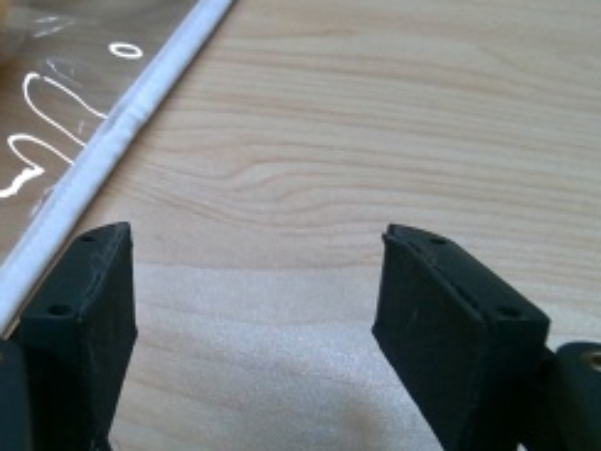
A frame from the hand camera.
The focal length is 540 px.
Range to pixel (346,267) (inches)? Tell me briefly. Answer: Pixel (346,267) appears at a camera distance of 5.8in.
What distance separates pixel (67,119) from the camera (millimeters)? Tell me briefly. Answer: Pixel (67,119) is at a depth of 176mm.
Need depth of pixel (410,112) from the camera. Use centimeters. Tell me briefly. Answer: From the viewpoint of this photo, pixel (410,112) is 18.0cm away.
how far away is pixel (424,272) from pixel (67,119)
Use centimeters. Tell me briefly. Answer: The distance of pixel (67,119) from pixel (424,272) is about 13.9cm.
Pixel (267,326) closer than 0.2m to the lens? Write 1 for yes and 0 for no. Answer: 1
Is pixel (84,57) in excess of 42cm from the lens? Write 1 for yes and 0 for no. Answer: 0
